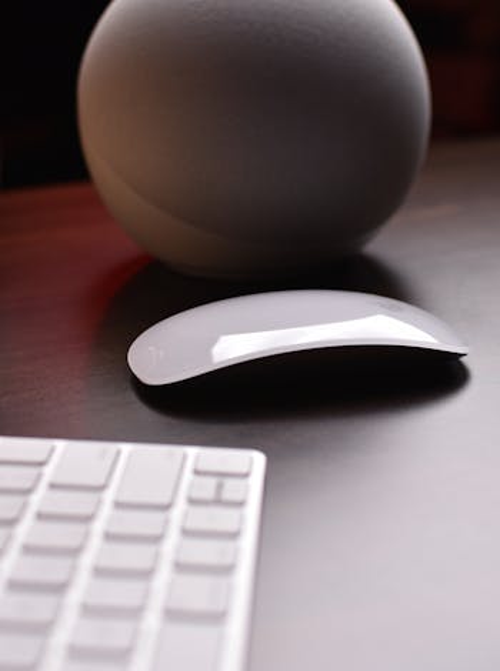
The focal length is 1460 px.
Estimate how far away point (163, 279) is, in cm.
60.0
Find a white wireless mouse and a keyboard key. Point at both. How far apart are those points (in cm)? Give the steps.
White wireless mouse: pixel (282, 330), depth: about 47.8 cm
Keyboard key: pixel (150, 477), depth: about 40.8 cm
Offset in the image plane: about 5.6 cm
Depth offset = 47.8 - 40.8 = 7.0 cm
Total distance = sqrt(offset in the image plane^2 + depth offset^2) = sqrt(5.6^2 + 7.0^2) = 9.0 cm
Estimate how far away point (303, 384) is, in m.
0.486
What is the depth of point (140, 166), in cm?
55.5
